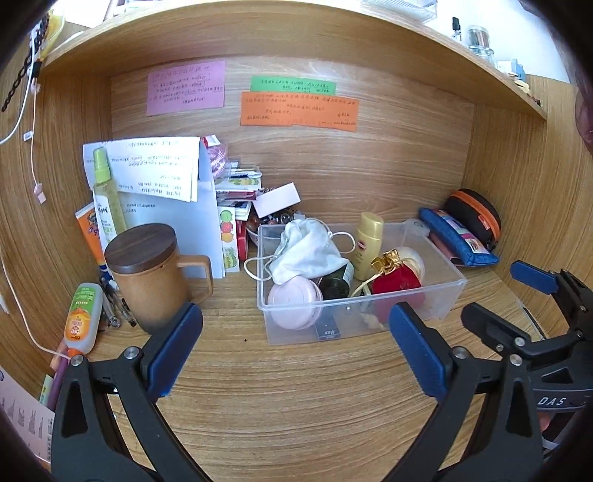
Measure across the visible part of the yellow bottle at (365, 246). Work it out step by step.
True span ≈ 3.3 cm
Opposite edges: (357, 245), (380, 249)
Span in the image = √((380 - 357)² + (249 - 245)²) = 23 px
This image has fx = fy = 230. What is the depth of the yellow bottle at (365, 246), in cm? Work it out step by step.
Depth = focal length × true span / span in the image = 230 × 3.3 / 23 = 33.0 cm
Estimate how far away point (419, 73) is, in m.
0.307
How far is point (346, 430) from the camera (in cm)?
15.4
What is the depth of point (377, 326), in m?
0.249
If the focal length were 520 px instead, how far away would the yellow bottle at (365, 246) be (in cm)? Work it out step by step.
Depth = focal length × true span / span in the image = 520 × 3.3 / 23 = 74.6 cm
